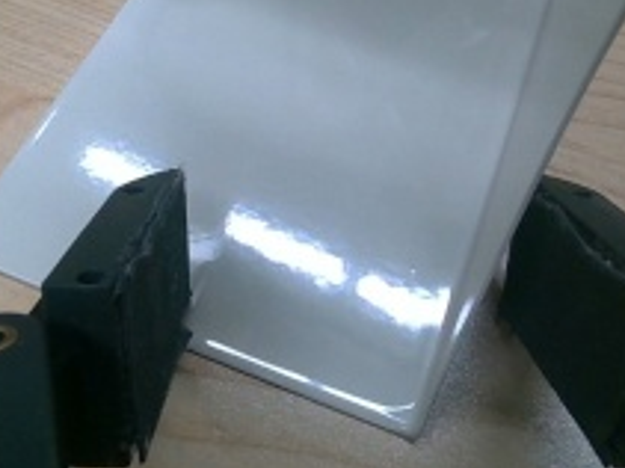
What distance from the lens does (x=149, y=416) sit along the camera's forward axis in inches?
3.00

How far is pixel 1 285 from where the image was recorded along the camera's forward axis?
0.361 feet

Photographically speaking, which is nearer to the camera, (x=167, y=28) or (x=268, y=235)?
(x=268, y=235)

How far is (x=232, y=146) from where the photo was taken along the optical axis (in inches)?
4.84

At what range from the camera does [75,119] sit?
12.6cm

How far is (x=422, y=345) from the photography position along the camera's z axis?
106 millimetres

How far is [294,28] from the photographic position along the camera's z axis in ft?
0.447

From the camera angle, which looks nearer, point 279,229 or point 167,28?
point 279,229

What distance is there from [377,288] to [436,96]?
43 millimetres

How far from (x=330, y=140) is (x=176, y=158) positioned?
0.030 m

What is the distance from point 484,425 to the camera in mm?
101

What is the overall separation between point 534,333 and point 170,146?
73 millimetres

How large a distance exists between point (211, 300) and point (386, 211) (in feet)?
0.114

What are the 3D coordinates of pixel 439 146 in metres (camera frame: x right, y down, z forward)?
(0.024, -0.017, 0.123)

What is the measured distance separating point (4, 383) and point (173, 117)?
0.077m

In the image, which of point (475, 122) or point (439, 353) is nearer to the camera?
point (439, 353)

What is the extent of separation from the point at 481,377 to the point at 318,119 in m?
0.056

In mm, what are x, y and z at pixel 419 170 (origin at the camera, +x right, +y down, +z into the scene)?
(20, -12, 121)

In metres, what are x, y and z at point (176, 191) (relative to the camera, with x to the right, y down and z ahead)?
(-0.019, -0.006, 0.089)

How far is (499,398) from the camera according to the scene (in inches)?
4.06

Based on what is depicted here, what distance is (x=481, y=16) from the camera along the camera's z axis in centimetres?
13.8
